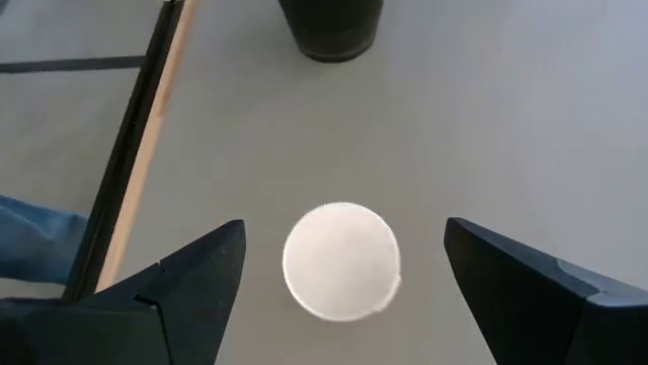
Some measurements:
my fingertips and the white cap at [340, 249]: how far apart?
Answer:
About 1.8 cm.
